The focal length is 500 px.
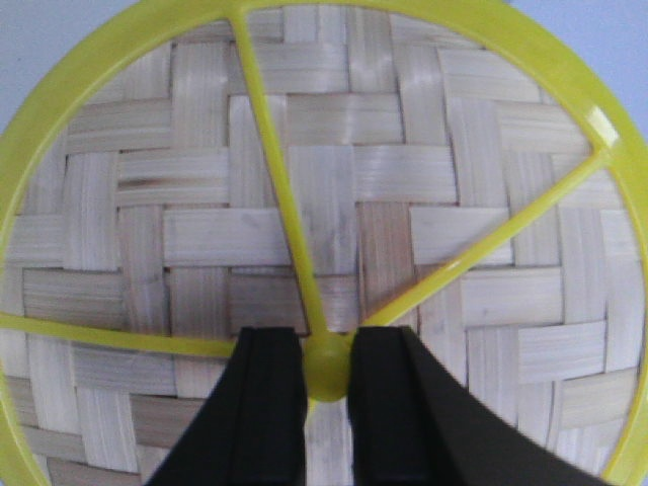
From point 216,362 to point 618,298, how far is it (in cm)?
10.8

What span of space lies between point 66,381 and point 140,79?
81mm

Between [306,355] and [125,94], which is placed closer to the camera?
[306,355]

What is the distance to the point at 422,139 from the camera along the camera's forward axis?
13.1cm

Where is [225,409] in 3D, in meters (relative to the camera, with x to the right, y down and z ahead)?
(-0.016, 0.030, 0.084)

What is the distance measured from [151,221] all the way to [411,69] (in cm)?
7.9

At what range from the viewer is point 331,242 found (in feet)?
0.411

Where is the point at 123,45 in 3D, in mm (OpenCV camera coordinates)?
(-54, -51, 136)

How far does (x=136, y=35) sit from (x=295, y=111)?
0.162 ft

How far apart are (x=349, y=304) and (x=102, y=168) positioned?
7.3 cm

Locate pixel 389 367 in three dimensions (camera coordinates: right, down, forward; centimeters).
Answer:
(1.4, 2.7, 9.9)

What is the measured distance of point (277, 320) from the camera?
123 mm

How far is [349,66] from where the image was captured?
132 millimetres

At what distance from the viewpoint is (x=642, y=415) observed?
0.136 m

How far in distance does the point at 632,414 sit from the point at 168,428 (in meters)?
0.122

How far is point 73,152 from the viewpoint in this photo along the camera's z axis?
0.133 meters

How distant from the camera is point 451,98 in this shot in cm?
13.5

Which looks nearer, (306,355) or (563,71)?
(306,355)

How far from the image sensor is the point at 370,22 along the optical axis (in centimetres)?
13.6

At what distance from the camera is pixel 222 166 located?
128 mm
